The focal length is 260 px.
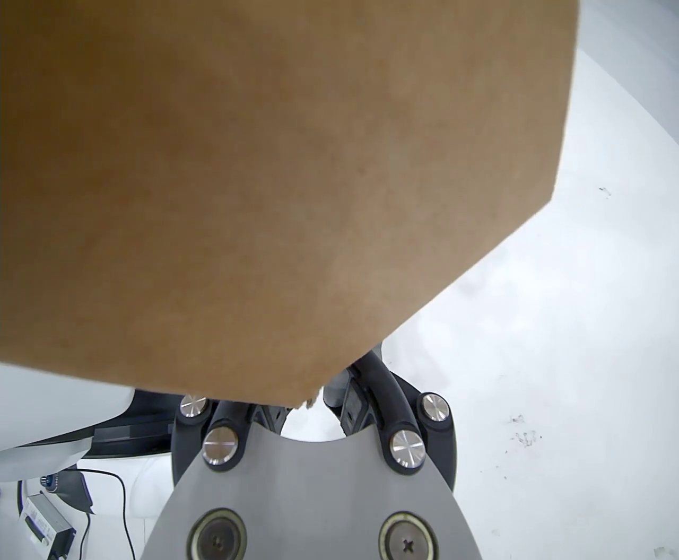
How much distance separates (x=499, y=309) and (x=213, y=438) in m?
0.256

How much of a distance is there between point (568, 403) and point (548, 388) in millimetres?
18

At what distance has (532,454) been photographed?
0.184 m

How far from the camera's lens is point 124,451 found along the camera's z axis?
588 millimetres

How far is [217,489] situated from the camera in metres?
0.054

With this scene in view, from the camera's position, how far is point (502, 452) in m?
0.190

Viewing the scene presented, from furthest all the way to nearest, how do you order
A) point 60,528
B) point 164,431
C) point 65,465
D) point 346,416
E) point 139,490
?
point 60,528
point 164,431
point 139,490
point 65,465
point 346,416

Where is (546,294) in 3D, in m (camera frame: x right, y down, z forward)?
(0.211, 0.017, 0.222)

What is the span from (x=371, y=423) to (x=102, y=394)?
12.56 inches

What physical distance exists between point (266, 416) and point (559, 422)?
24.9 centimetres

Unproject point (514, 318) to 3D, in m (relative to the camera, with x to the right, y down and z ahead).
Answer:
(0.177, 0.040, 0.223)

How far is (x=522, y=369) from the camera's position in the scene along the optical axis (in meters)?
0.207

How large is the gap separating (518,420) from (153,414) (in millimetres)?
735

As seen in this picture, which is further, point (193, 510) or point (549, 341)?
point (549, 341)

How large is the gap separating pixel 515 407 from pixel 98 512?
87.5cm

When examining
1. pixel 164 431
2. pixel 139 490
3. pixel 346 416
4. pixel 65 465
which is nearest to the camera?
pixel 346 416

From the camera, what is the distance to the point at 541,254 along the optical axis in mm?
235

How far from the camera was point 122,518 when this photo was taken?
1.738 feet

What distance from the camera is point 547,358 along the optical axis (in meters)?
0.204

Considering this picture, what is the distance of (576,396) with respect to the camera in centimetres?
18.9

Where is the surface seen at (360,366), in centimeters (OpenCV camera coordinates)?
(1.2, 2.9, 8.1)

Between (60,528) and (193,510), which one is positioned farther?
(60,528)

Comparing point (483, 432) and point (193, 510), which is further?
point (483, 432)
